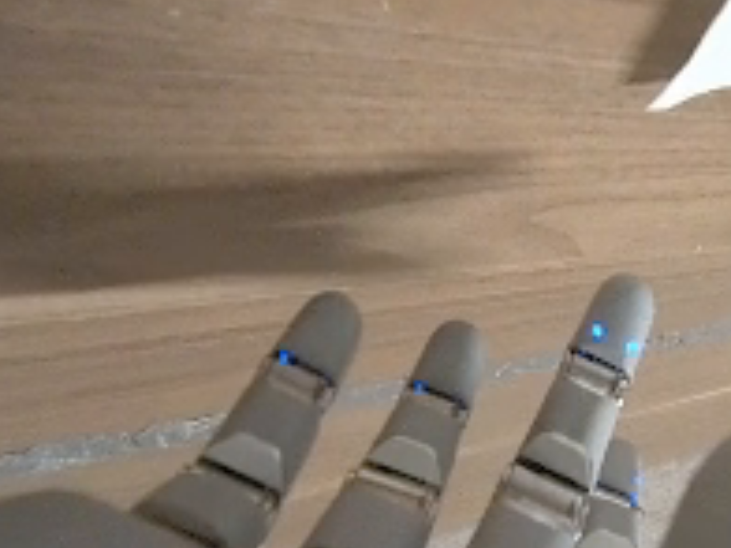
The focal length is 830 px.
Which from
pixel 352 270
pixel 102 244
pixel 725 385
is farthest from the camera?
pixel 725 385

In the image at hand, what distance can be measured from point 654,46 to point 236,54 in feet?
0.29

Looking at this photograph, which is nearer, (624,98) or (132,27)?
(132,27)

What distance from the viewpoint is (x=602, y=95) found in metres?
0.19

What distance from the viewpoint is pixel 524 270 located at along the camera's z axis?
0.836ft

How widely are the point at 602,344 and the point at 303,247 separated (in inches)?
3.16

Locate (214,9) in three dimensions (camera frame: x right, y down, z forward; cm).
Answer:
(-2.0, -3.6, 14.5)

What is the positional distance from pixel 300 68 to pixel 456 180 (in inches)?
2.17

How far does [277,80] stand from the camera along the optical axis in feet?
0.53

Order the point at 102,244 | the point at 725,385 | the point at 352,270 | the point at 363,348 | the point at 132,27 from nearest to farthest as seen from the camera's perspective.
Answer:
the point at 132,27 < the point at 102,244 < the point at 352,270 < the point at 363,348 < the point at 725,385

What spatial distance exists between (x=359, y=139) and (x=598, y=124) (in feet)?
0.20

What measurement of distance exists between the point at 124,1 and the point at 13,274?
67 millimetres

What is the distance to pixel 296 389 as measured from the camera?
0.481ft

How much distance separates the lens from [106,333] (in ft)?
0.70

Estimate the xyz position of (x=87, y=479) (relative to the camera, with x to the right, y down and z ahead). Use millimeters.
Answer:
(-81, 60, 282)

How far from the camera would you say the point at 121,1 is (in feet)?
0.46

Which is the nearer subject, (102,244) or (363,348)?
(102,244)

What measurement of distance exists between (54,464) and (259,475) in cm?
15.5

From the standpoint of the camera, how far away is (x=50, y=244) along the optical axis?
0.595 ft

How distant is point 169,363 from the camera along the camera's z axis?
23.7cm

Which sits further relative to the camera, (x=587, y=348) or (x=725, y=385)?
(x=725, y=385)

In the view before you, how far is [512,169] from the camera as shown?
0.21 meters

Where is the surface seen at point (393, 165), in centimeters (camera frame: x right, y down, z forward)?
(0.8, -2.1, 19.2)
